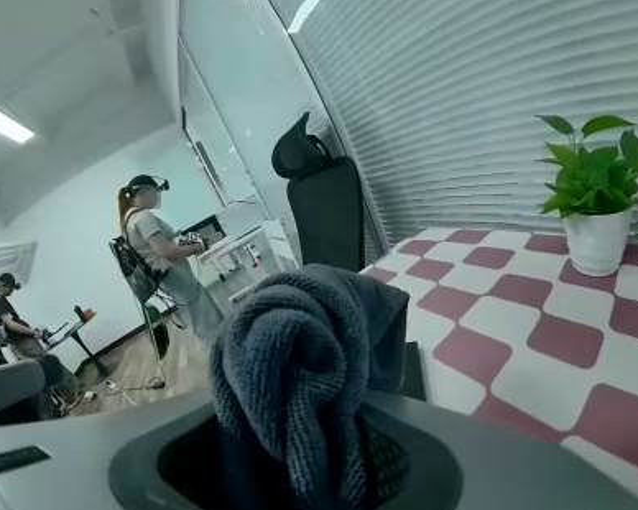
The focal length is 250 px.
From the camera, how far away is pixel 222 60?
3.616 feet

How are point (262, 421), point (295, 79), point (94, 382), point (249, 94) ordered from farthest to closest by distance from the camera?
1. point (94, 382)
2. point (249, 94)
3. point (295, 79)
4. point (262, 421)

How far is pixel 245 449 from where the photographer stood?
5.9 centimetres

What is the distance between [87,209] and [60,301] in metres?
1.410

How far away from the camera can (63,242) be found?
7.738ft

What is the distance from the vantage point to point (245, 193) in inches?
78.42

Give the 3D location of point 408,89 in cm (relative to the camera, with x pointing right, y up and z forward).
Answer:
(21.8, 38.4, 51.3)

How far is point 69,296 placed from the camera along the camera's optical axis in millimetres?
2433

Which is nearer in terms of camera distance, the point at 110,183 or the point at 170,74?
the point at 170,74

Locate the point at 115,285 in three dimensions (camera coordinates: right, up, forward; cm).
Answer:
(-285.1, -43.1, 279.3)

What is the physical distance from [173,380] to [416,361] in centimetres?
221.3

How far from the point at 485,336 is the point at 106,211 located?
13.150 feet

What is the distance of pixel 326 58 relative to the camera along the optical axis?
63.5 centimetres

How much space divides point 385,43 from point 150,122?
380.4cm

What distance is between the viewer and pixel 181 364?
1959mm

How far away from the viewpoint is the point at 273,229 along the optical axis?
54.31 inches

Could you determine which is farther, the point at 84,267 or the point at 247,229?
the point at 84,267

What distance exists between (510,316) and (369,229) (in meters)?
0.651

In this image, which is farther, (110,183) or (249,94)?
(110,183)

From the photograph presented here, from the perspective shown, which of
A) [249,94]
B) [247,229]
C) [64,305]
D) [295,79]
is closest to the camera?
[295,79]

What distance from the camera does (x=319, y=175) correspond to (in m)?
0.807

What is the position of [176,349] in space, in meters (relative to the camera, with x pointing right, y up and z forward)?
(-1.477, -1.007, 2.239)
